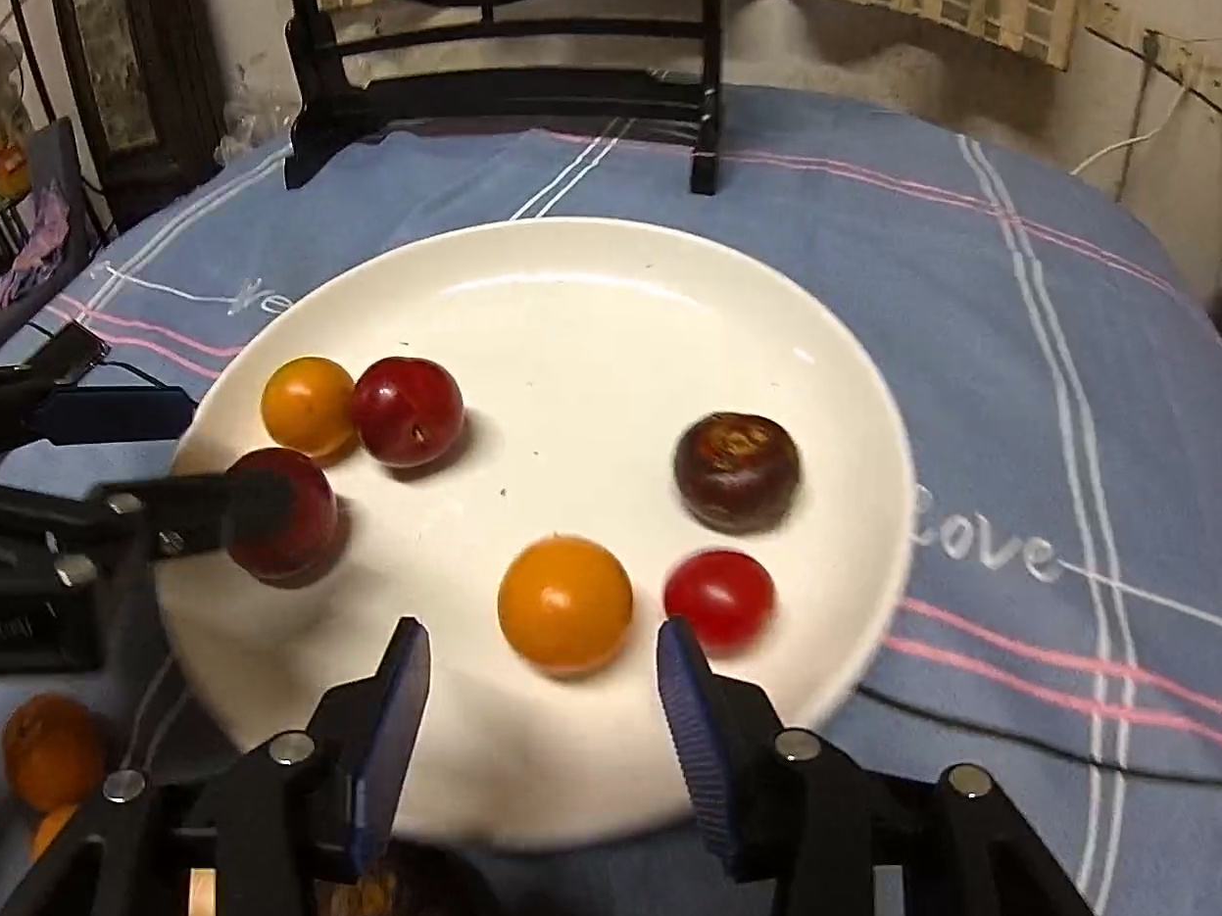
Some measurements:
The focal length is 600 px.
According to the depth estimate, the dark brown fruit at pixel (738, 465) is 7 inches from the camera.
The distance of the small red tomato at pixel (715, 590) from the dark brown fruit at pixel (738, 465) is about 2 inches.
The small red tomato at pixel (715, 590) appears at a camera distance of 6 inches.
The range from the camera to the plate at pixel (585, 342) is 10 inches.
